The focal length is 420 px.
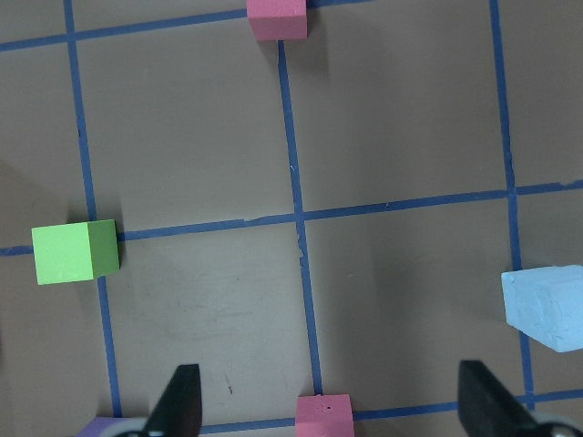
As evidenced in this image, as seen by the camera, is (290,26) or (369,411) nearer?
(290,26)

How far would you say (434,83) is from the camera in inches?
18.70

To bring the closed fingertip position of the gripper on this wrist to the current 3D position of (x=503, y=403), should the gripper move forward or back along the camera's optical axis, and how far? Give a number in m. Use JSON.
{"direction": "back", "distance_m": 0.046}

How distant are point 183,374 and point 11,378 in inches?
19.58

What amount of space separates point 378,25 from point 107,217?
38.2cm

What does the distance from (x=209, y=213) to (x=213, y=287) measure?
8.6 cm

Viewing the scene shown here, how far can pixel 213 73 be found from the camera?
19.08 inches

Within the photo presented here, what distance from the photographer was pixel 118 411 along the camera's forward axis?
0.502 metres

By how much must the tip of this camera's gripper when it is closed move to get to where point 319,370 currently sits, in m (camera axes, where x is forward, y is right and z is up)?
(0.330, 0.017, -0.117)

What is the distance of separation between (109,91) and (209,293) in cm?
26.2

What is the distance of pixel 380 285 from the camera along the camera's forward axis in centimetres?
48.4

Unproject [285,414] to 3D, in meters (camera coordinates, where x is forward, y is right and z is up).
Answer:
(0.494, -0.010, -0.228)

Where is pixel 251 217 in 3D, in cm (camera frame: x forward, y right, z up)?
(48.8, -4.9, 0.4)

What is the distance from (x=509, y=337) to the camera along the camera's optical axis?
0.481 m

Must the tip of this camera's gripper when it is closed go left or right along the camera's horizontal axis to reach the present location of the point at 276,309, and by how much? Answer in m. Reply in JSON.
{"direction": "left", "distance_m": 0.033}

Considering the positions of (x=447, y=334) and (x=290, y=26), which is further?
(x=447, y=334)

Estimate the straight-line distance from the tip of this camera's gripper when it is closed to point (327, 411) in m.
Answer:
0.335

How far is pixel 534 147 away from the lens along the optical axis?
1.552ft

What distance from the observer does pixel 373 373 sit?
0.488 metres

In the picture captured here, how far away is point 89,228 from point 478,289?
1.413 feet

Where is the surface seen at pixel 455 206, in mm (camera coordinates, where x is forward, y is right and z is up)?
(478, 182, 16)

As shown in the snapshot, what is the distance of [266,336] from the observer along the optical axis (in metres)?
0.492

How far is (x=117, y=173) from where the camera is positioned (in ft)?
1.616

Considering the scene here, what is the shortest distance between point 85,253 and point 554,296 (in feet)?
1.478
